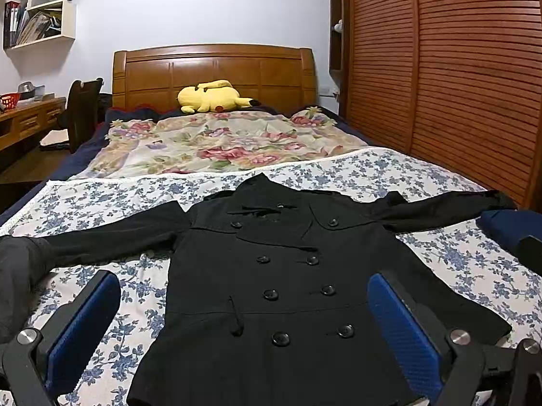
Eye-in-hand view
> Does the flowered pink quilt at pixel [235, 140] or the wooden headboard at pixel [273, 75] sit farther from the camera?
wooden headboard
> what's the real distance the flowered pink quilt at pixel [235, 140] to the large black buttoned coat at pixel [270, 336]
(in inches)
45.1
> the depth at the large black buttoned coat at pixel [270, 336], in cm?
34.6
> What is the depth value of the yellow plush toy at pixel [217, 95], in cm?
179.2
